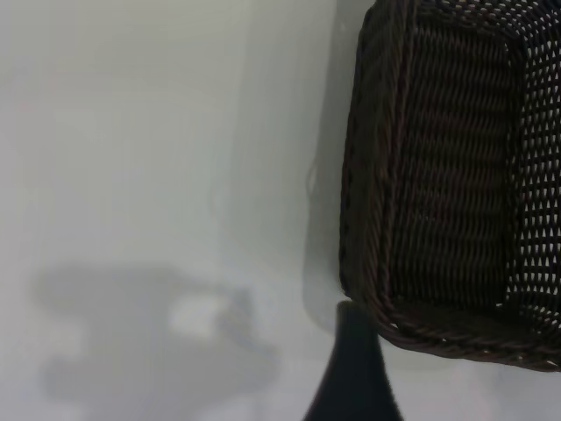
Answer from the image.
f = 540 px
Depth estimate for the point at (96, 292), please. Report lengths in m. The point at (96, 292) sits about 0.39 metres away.
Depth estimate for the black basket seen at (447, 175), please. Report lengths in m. The black basket seen at (447, 175) sits about 0.45 metres away.
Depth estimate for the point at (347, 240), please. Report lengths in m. The point at (347, 240) sits about 0.40 metres away.
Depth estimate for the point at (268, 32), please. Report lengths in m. The point at (268, 32) sits about 0.45 metres away.
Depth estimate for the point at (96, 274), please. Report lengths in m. The point at (96, 274) sits about 0.39 metres away.
